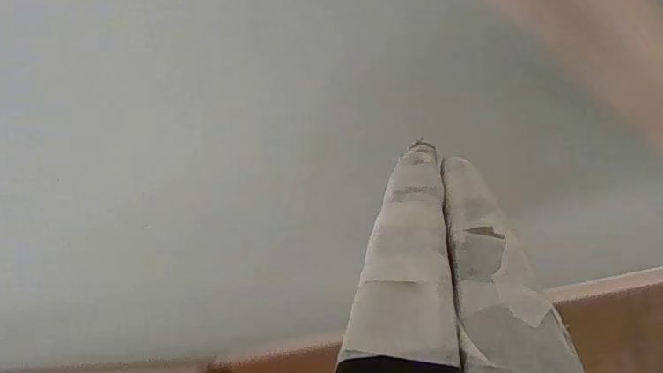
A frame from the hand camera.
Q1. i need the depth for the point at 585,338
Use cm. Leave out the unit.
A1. 67.3

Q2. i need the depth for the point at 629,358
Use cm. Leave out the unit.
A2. 63.6

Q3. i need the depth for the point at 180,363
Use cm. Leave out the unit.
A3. 105.5

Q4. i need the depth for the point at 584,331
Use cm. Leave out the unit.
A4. 67.6

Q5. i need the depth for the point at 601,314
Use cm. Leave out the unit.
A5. 66.8

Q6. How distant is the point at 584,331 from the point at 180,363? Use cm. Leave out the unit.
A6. 71.5

